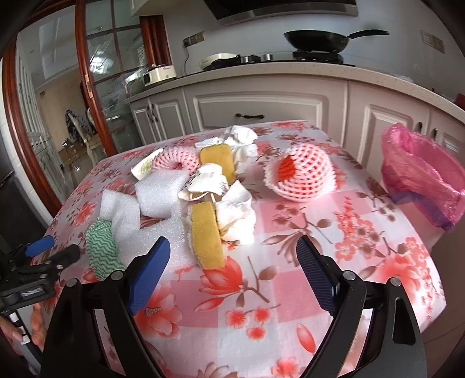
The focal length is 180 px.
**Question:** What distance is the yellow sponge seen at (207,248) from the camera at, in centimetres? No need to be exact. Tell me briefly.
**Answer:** The yellow sponge seen at (207,248) is at a depth of 16 cm.

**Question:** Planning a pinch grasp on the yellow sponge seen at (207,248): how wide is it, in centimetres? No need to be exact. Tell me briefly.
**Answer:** The breadth of the yellow sponge seen at (207,248) is about 3 cm.

